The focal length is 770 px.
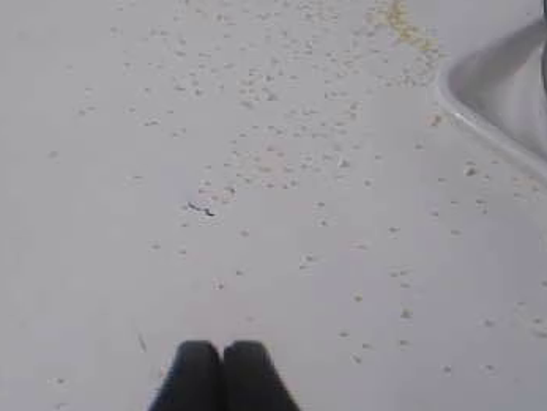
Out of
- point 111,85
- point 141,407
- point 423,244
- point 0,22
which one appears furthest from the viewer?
point 0,22

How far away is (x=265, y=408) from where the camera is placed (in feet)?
0.309

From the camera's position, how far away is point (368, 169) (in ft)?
1.106

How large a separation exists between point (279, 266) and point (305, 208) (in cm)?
3.3

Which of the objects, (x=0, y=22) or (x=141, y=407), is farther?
(x=0, y=22)

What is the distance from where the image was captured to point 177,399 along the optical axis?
9.6 cm

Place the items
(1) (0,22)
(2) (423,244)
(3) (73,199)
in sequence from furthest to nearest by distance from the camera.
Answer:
(1) (0,22) > (3) (73,199) > (2) (423,244)

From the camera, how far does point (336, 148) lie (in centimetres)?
34.8

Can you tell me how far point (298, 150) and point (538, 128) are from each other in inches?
4.01

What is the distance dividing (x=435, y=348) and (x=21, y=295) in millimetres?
156

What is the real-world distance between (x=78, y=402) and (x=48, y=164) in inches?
5.07

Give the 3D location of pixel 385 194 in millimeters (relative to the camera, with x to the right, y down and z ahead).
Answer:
(46, -5, 326)

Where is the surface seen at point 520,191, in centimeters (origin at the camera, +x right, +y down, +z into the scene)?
(9.9, -0.6, 32.4)

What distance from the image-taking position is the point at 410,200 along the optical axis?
0.323 metres

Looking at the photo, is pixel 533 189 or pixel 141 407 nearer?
pixel 141 407

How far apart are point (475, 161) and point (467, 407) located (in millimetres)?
118

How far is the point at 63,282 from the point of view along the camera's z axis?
300 millimetres

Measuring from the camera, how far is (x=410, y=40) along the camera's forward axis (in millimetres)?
403

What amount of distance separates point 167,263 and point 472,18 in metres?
0.217

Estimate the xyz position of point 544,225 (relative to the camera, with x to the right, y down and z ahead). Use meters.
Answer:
(0.104, 0.008, 0.310)

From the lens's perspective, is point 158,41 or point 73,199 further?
point 158,41

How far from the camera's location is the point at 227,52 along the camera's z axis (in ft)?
1.330

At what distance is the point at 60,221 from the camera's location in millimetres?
324
